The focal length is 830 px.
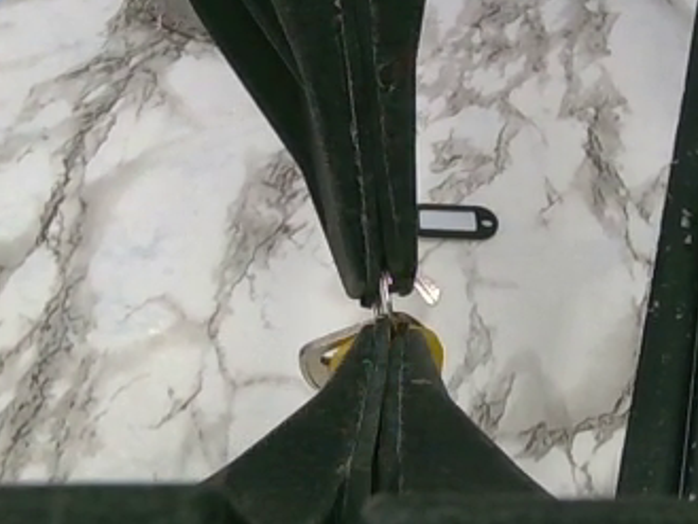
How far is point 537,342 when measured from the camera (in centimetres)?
39.1

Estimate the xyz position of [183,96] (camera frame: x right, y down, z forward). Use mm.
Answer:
(-97, -98, 501)

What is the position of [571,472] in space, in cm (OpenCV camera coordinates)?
(9.6, 9.0, 35.2)

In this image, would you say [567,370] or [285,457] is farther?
[567,370]

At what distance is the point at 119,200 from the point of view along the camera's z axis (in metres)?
0.453

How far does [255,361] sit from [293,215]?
0.089m

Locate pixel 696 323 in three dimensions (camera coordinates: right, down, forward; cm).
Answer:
(17.3, 3.1, 39.9)

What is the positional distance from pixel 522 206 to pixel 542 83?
104 millimetres

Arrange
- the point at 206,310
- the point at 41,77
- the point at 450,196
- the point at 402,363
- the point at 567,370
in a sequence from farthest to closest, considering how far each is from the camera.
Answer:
the point at 41,77, the point at 450,196, the point at 206,310, the point at 567,370, the point at 402,363

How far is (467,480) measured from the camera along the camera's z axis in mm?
81

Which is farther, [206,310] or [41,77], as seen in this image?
[41,77]

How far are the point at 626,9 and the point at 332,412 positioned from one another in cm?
51.9

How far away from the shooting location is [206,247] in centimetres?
43.2

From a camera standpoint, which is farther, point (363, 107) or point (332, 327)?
point (332, 327)

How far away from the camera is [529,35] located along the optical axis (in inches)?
20.96

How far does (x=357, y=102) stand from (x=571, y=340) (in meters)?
0.285

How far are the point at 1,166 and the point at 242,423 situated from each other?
21.3 cm

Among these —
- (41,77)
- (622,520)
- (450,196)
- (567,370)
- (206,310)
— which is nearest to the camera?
(622,520)

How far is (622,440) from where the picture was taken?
360 mm

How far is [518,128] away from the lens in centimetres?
48.0

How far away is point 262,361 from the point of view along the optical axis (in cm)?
39.0

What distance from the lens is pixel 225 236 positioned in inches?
17.15

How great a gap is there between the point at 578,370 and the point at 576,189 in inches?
4.51
